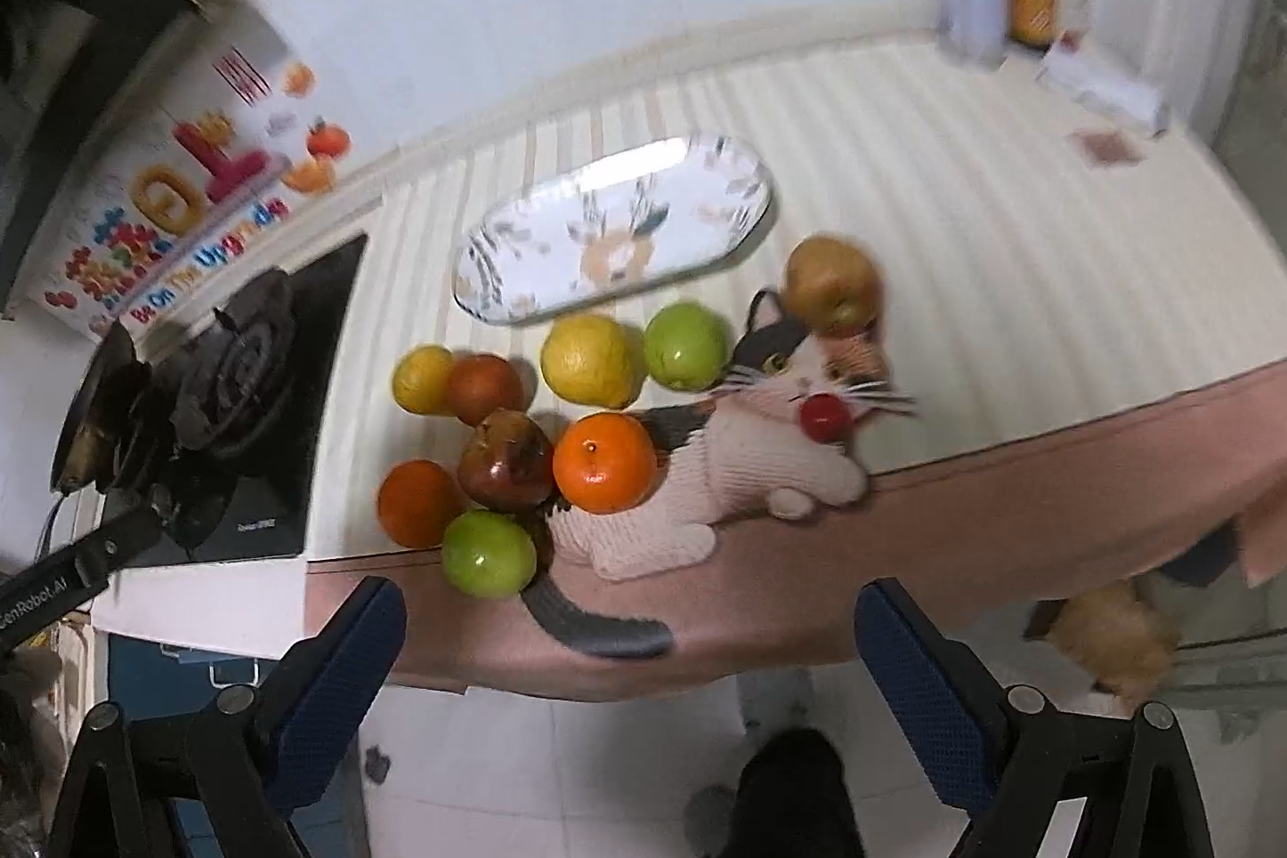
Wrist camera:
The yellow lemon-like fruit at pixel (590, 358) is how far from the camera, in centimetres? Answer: 34.5 centimetres
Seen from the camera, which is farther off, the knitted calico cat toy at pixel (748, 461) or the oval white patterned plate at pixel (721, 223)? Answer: the oval white patterned plate
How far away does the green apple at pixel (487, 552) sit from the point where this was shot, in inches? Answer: 12.7 inches
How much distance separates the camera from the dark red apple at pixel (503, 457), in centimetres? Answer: 33.2 centimetres
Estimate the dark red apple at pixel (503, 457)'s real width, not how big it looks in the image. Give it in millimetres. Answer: 63 millimetres
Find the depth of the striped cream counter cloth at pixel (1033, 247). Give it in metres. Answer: 0.325 metres
